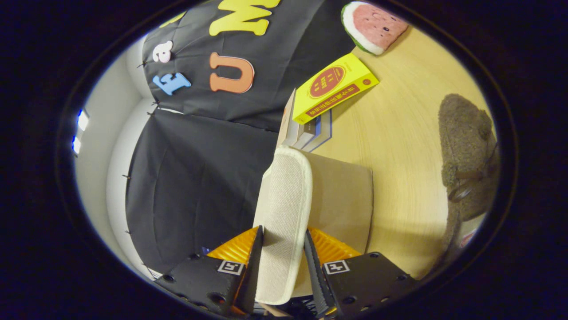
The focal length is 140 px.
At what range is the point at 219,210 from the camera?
3.121 feet

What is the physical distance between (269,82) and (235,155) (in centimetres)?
63.8

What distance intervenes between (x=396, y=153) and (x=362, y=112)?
0.160 m

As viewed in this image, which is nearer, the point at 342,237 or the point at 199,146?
the point at 342,237

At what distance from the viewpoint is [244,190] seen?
3.283 feet

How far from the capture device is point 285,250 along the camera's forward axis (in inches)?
4.32

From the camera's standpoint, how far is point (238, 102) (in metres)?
0.868

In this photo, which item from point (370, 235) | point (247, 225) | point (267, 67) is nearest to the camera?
point (370, 235)

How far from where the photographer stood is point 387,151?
0.653ft

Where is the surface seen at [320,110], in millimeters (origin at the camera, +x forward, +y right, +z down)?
(360, 87, -160)

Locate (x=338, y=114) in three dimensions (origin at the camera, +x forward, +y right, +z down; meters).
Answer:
(0.399, 0.154, -0.169)

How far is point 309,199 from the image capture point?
125 millimetres

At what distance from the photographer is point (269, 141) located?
1.046m

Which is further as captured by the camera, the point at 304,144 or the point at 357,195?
the point at 304,144

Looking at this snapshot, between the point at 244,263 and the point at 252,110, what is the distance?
3.338 feet

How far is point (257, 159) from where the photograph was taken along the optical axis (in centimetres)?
103.1

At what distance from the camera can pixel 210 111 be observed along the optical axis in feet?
3.248

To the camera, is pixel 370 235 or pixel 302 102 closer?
pixel 370 235

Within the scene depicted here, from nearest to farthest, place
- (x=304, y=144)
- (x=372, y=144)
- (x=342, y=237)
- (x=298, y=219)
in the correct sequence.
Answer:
(x=298, y=219) < (x=342, y=237) < (x=372, y=144) < (x=304, y=144)

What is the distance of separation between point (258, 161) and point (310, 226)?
3.081ft

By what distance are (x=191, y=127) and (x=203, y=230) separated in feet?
3.289

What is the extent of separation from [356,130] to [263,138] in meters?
0.831

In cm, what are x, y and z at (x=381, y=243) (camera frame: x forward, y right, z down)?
(14.1, 13.9, 13.7)
